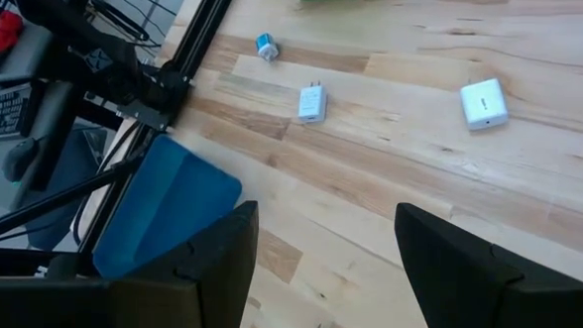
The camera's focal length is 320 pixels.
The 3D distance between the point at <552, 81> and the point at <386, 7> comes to 24.7 cm.
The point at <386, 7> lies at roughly 47.9 cm from the camera.
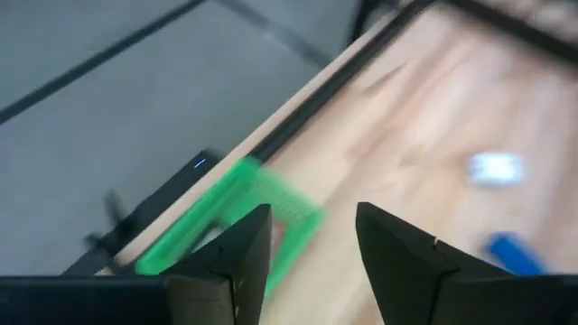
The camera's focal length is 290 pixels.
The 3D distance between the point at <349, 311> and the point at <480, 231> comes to 19.8 cm.
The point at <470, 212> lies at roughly 37.8 cm from the camera.
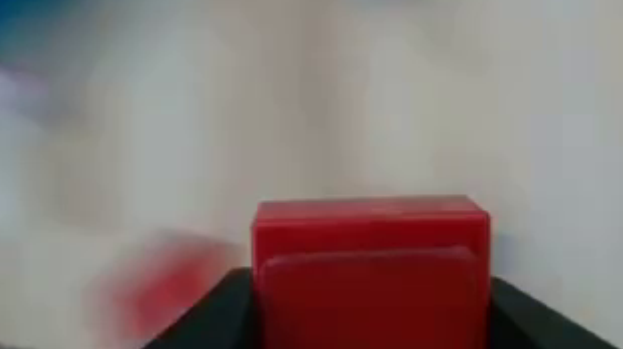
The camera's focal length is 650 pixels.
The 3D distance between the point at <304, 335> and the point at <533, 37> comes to 17.1 cm.
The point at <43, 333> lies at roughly 40.6 cm from the camera.
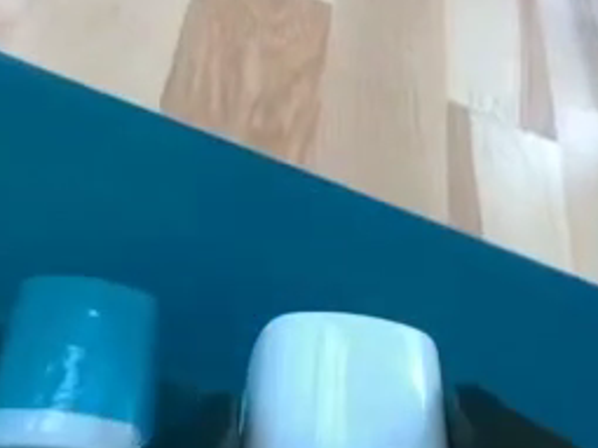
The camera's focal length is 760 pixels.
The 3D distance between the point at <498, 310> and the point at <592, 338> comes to 1.9 cm.
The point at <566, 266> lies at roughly 23.8 cm from the camera.
